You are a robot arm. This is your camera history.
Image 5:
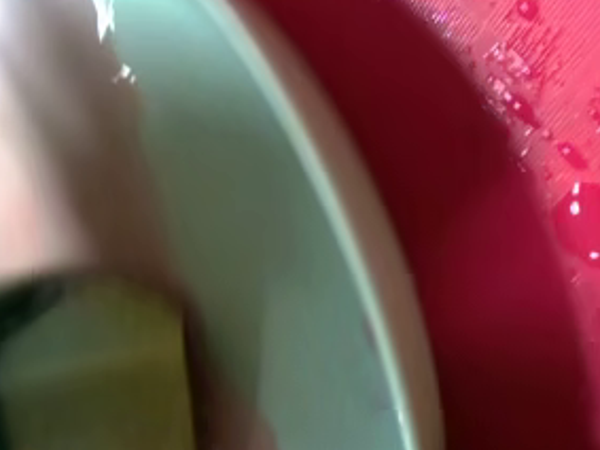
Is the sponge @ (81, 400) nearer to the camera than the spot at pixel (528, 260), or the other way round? The spot at pixel (528, 260).
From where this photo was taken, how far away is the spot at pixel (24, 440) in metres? 0.113 meters.
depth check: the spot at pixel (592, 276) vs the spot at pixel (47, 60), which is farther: The spot at pixel (47, 60).
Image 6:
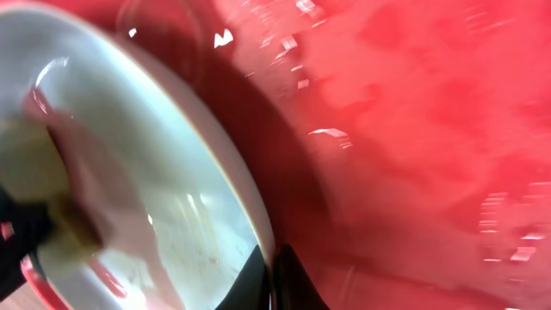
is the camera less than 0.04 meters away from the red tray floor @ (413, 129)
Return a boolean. False
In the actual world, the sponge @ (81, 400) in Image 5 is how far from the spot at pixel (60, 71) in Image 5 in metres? 0.056 meters.
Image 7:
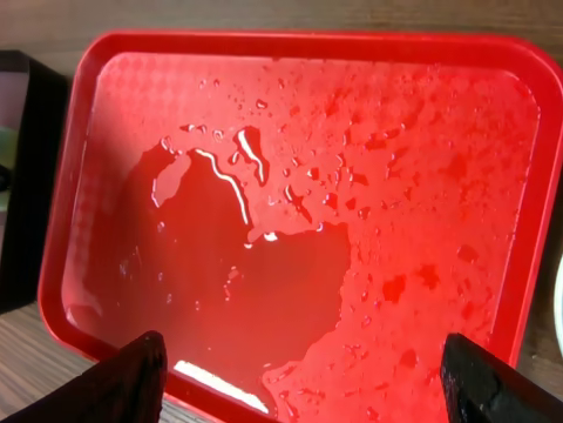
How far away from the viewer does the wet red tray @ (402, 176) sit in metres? 0.251 meters.
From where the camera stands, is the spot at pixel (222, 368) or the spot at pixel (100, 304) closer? The spot at pixel (222, 368).
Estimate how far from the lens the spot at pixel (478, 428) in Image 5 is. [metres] 0.090 meters.
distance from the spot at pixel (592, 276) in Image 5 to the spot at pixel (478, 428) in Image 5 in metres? 0.027 meters.
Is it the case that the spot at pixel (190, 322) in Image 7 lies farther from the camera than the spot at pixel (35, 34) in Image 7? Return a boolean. False
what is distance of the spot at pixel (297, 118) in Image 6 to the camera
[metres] 0.080 meters.
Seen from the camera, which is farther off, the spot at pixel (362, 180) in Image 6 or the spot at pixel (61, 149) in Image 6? The spot at pixel (61, 149) in Image 6.
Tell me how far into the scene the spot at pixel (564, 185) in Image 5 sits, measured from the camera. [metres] 0.077 meters.
